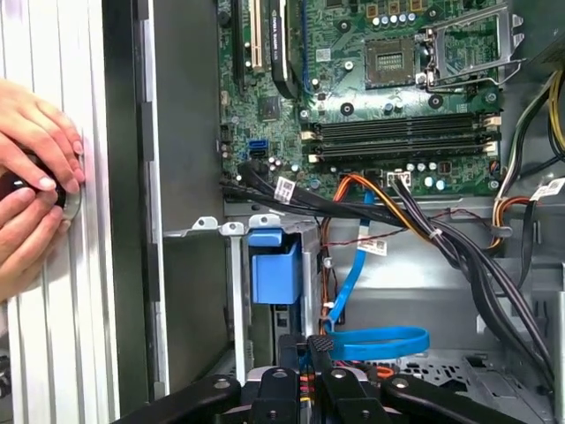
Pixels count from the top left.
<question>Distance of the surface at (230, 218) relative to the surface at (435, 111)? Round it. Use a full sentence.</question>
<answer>Going straight from the surface at (435, 111) to the surface at (230, 218) covers 21 centimetres.</answer>
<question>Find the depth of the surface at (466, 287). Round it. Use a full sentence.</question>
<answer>From the viewpoint of this photo, the surface at (466, 287) is 31 centimetres away.</answer>
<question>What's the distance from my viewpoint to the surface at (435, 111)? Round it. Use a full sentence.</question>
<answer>The distance from the camera to the surface at (435, 111) is 30 centimetres.</answer>
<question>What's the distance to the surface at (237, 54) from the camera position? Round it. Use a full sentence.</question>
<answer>Measured from the camera, the surface at (237, 54) is 33 centimetres away.</answer>
